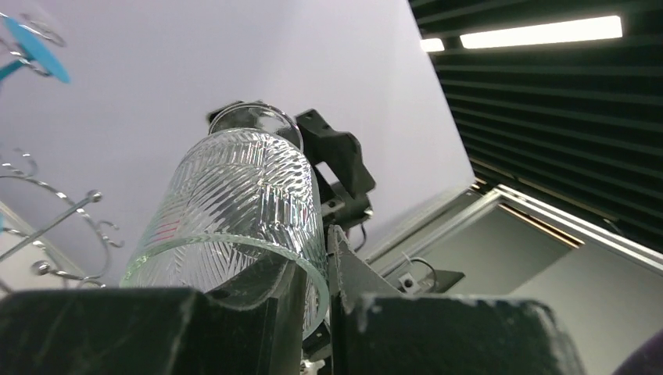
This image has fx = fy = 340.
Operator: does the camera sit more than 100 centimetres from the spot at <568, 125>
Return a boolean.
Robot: true
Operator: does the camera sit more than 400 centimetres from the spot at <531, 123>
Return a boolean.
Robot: false
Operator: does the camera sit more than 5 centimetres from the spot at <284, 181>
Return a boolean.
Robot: true
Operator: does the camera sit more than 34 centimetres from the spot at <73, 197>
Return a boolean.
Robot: true
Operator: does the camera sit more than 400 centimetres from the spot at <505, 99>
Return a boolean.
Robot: false
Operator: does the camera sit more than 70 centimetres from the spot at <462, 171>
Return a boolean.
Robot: true
